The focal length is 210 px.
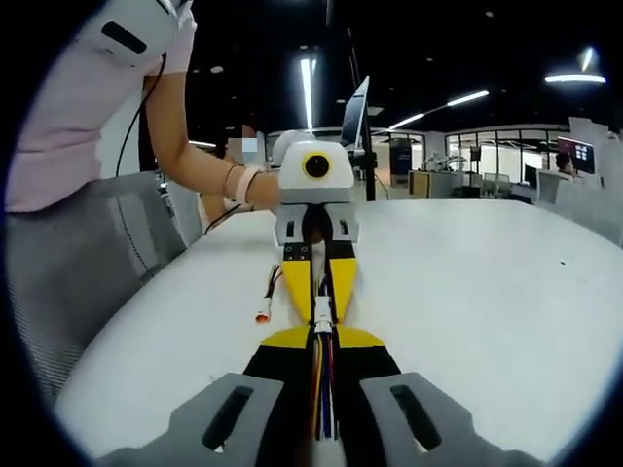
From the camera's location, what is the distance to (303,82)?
9.663 ft

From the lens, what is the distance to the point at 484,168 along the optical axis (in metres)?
3.940

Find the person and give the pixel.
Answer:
(88, 107)

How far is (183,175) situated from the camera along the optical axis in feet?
0.968

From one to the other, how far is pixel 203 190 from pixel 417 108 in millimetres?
5621

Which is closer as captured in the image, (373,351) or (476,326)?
(373,351)

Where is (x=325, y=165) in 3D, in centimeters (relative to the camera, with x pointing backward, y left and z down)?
(-18.7, -0.6, -6.8)

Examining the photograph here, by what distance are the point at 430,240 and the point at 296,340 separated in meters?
0.262

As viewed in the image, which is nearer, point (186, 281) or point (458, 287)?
point (458, 287)

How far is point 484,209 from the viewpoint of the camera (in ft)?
1.545

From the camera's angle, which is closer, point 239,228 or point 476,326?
point 476,326

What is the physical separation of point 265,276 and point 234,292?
0.041 m

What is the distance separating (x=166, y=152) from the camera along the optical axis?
266mm

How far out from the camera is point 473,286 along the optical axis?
0.158 meters

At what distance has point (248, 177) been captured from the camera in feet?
0.907

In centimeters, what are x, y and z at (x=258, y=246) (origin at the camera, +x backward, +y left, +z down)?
(-30.8, 9.3, 1.4)

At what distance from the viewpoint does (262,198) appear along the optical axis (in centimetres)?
27.6

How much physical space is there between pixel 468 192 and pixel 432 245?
188.11 inches
